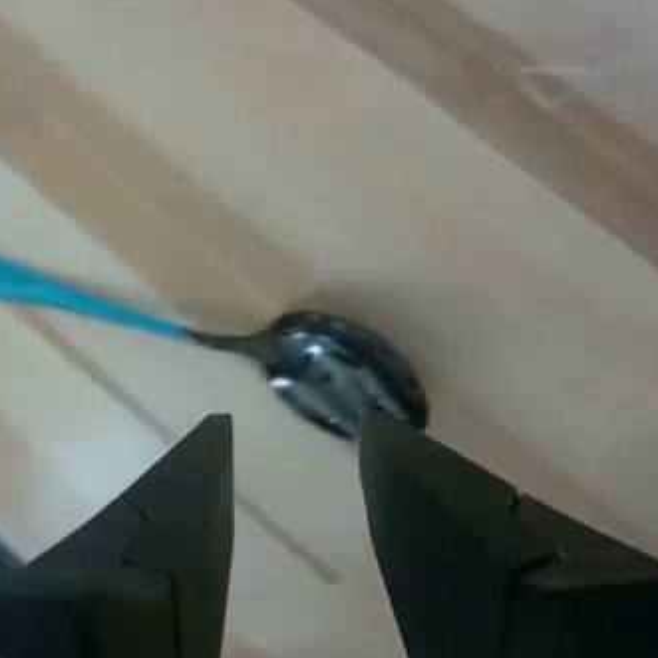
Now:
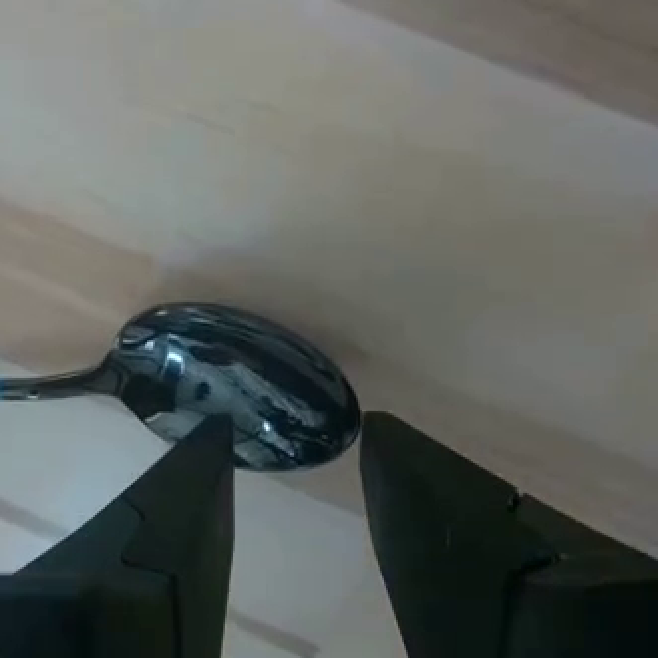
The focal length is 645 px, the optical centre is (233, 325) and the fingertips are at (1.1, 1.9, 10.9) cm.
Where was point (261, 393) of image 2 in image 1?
[372, 393]
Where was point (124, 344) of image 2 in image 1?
[283, 331]
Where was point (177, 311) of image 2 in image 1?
[328, 321]
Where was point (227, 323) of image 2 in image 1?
[362, 340]
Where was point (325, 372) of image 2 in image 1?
[411, 383]
